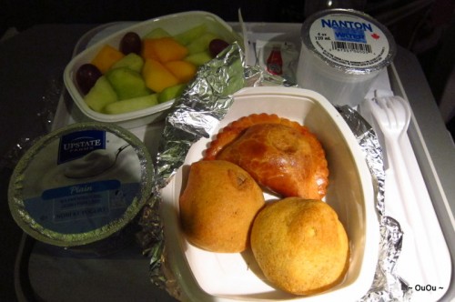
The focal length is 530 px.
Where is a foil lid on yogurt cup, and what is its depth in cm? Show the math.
Pixel: (81, 184)
Edges: (12, 215), (148, 153)
Size in pixels = √((148 − 12)² + (215 − 153)²) = 149 px
Physical size ≈ 9.9 cm
Depth = focal length × physical size ÷ size in pixels = 530 × 9.9 ÷ 149 = 35.2 cm
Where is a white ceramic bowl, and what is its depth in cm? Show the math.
Pixel: (140, 29)
Edges: (78, 105), (213, 15)
Size in pixels = √((213 − 78)² + (105 − 15)²) = 162 px
Physical size ≈ 13.6 cm
Depth = focal length × physical size ÷ size in pixels = 530 × 13.6 ÷ 162 = 44.5 cm
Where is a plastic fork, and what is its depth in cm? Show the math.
Pixel: (392, 137)
Edges: (385, 97), (429, 281)
Size in pixels = √((429 − 385)² + (281 − 97)²) = 189 px
Physical size ≈ 14.4 cm
Depth = focal length × physical size ÷ size in pixels = 530 × 14.4 ÷ 189 = 40.4 cm
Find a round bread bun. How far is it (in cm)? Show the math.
Pixel: (300, 246)
Edges: (262, 209), (338, 282)
Size in pixels = √((338 − 262)² + (282 − 209)²) = 105 px
Physical size ≈ 6.3 cm
Depth = focal length × physical size ÷ size in pixels = 530 × 6.3 ÷ 105 = 31.8 cm
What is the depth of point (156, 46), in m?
0.43
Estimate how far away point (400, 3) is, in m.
0.55
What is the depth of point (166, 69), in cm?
42.3
